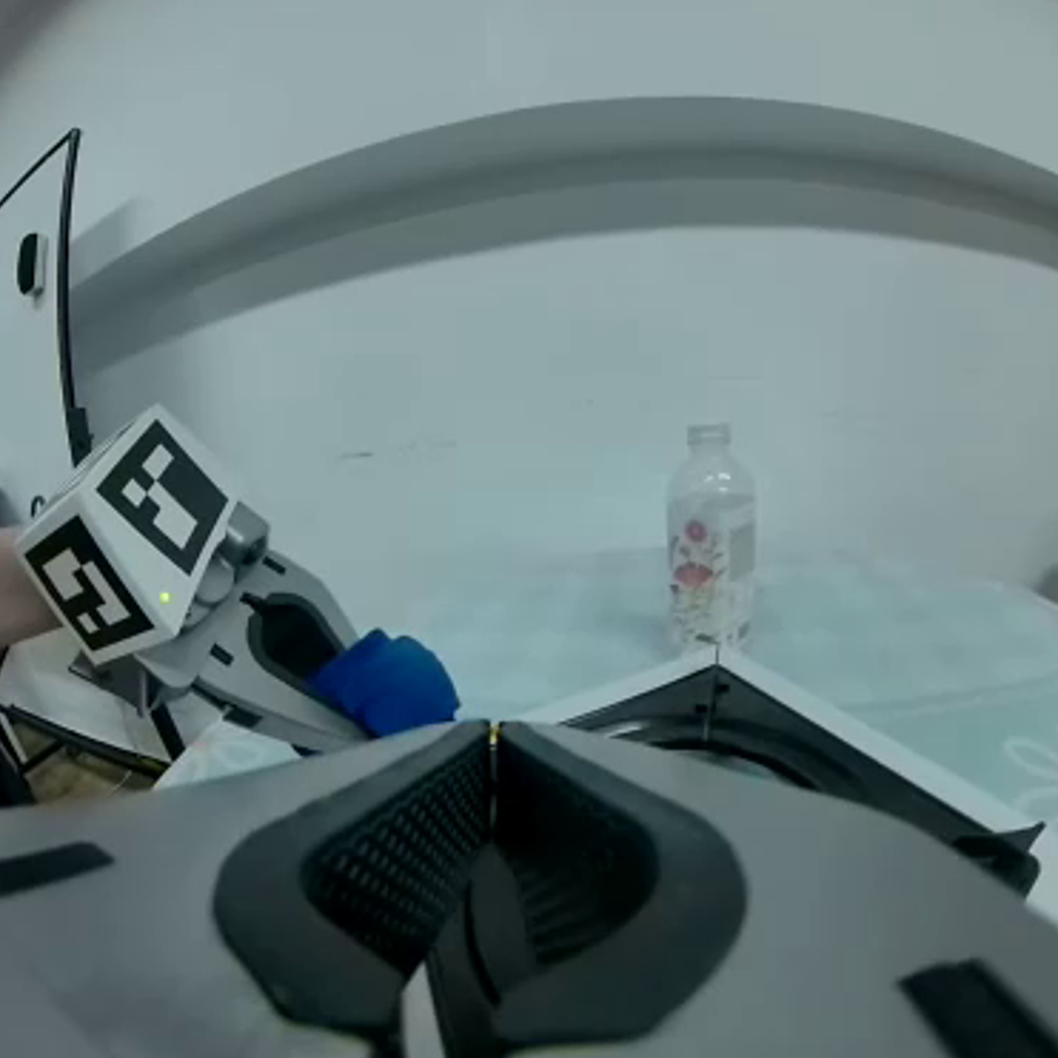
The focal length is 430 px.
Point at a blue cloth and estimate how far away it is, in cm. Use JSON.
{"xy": [383, 685], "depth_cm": 20.7}
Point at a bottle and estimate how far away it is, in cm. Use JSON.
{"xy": [714, 491], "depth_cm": 35.2}
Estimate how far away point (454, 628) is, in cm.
56.2
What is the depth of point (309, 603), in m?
0.236
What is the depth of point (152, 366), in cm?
82.6
